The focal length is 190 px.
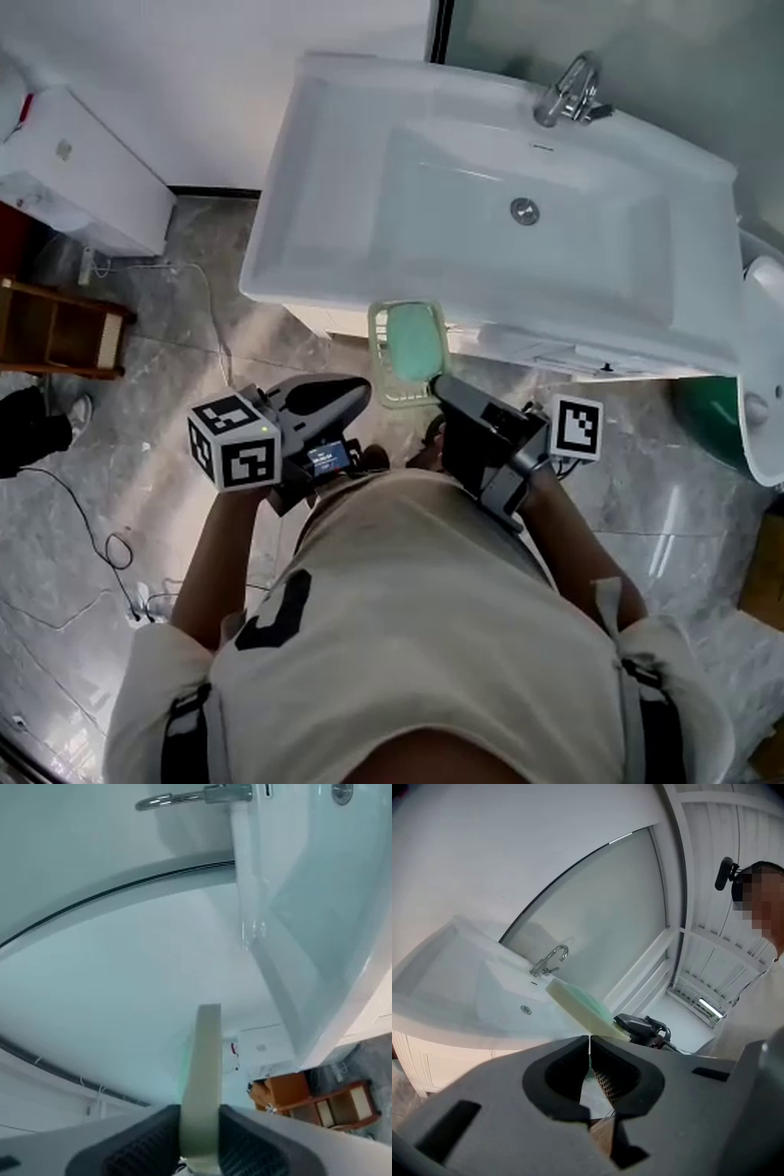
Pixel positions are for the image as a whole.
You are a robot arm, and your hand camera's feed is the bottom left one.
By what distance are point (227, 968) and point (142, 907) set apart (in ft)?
1.44

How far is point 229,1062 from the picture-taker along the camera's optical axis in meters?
1.25

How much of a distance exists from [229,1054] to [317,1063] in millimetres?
972

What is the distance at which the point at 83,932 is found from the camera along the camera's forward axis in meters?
0.66

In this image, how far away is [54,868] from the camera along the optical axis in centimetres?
60.3

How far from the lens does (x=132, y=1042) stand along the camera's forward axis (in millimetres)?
1331

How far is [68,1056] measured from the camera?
4.844 feet

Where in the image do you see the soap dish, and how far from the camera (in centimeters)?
[200,1069], 10.9 centimeters

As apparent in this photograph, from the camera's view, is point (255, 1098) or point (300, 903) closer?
point (300, 903)

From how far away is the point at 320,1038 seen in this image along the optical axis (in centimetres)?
27.3

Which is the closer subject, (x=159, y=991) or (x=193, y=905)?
(x=193, y=905)

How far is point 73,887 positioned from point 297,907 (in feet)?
2.61

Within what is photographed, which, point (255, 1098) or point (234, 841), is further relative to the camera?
point (255, 1098)

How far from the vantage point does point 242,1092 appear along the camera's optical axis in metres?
3.10

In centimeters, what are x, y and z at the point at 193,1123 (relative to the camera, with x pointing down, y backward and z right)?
(8.1, -8.9, -0.2)

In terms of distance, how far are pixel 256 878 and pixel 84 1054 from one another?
1.78 meters

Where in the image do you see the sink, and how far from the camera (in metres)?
(353, 881), 0.304 metres

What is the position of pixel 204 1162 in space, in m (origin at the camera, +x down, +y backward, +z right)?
(0.109, -0.082, 0.005)

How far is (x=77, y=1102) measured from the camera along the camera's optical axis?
1947 millimetres
